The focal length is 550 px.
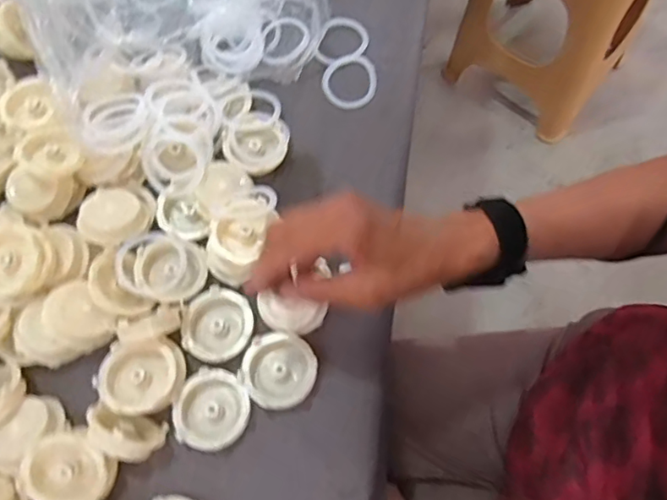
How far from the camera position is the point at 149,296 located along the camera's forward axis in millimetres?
468

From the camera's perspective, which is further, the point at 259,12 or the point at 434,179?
the point at 434,179

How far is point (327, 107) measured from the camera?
22.17 inches

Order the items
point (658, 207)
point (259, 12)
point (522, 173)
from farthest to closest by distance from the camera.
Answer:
point (522, 173) → point (259, 12) → point (658, 207)

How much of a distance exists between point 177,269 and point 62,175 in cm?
13.3

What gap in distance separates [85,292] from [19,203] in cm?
12.0

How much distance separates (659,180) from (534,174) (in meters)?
0.98

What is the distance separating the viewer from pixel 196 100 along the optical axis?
0.54 meters

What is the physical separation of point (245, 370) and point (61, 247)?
0.631ft

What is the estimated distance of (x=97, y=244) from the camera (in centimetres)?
48.3

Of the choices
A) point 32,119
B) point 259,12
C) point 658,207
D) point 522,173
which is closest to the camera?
point 658,207

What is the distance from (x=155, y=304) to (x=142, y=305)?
11 mm

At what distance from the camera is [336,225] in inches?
13.75

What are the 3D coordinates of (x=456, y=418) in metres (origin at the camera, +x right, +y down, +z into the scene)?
(0.115, 0.157, 0.512)

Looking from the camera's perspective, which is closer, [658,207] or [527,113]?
[658,207]

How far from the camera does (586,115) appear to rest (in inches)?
54.51

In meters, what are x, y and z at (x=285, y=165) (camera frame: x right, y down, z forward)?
(-0.045, -0.081, 0.528)

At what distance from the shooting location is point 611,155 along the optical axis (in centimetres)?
128.6

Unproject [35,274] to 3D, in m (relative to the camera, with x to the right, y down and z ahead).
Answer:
(-0.237, 0.020, 0.452)

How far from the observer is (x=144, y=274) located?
48.8 centimetres

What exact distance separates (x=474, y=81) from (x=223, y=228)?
1.15 m

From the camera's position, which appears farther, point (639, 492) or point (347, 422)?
point (347, 422)

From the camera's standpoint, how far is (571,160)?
4.272ft
